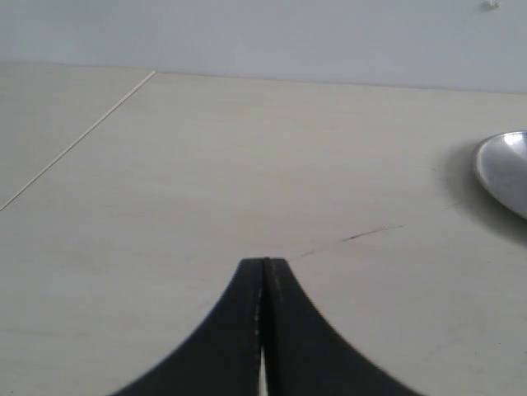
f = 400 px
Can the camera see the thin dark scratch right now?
Yes.
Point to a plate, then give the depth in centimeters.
(503, 170), 45.0 centimeters
